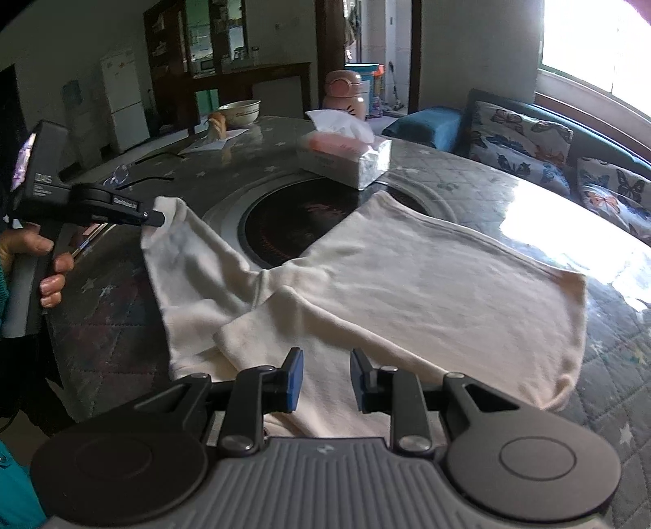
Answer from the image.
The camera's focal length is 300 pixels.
The surface at (189, 119) lies at a distance from the surface at (114, 272) of about 407 cm.
The distance from the camera to the surface at (146, 64) comes out to 295 cm.
The surface at (482, 273) and the surface at (227, 231) sit about 29 cm from each other.
